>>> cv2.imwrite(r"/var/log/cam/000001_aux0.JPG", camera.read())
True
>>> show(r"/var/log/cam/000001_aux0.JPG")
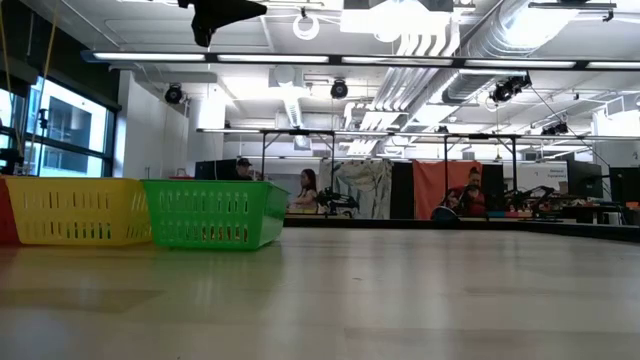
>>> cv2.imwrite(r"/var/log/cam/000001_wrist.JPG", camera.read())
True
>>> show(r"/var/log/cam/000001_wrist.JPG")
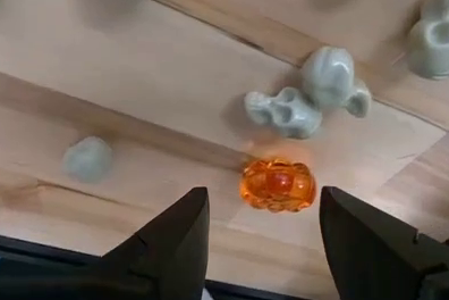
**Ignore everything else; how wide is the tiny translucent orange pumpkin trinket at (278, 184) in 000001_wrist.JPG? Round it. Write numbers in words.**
two centimetres

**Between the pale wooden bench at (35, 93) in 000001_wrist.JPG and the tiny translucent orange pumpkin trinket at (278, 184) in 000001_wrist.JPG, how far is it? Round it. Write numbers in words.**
seven centimetres

